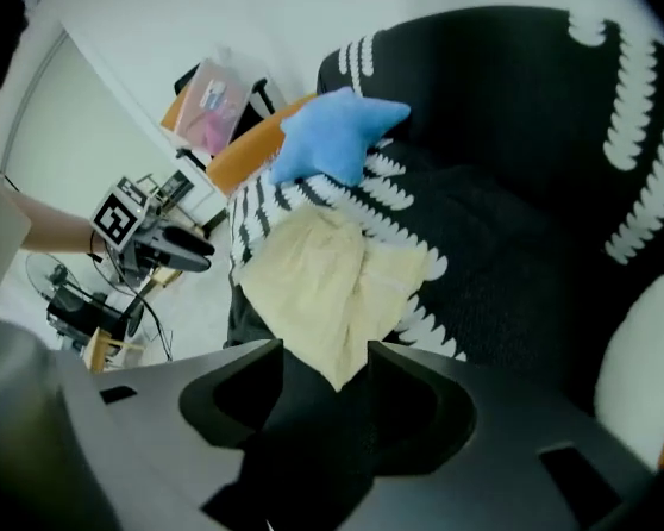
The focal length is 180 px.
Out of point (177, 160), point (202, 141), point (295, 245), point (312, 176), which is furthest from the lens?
point (177, 160)

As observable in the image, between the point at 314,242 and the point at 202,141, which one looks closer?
the point at 314,242

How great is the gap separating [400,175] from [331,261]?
0.216m

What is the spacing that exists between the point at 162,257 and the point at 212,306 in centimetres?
91.6

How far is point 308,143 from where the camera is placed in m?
0.345

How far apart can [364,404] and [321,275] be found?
17.2cm

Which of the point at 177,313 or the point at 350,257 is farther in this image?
the point at 177,313

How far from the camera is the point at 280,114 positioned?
561 millimetres

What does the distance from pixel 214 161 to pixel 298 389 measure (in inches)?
31.51

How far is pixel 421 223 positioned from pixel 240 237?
0.411 m

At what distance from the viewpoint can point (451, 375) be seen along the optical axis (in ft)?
0.164

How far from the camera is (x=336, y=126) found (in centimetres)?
31.4

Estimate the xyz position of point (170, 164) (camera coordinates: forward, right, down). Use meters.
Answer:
(1.025, -1.319, -0.810)

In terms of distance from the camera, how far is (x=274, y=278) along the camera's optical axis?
0.292 metres

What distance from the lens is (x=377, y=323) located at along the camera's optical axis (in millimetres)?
207

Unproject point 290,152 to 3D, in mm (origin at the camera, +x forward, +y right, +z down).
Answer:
(371, -95, -265)

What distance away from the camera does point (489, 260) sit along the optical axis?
0.191 metres

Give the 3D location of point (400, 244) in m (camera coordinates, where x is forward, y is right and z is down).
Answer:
(0.246, 0.097, -0.029)

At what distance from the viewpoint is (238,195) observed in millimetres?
635

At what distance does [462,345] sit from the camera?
0.162 m

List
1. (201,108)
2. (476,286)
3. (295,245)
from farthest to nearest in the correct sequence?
(201,108)
(295,245)
(476,286)

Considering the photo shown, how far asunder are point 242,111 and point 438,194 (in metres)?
1.051

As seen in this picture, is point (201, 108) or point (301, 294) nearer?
point (301, 294)
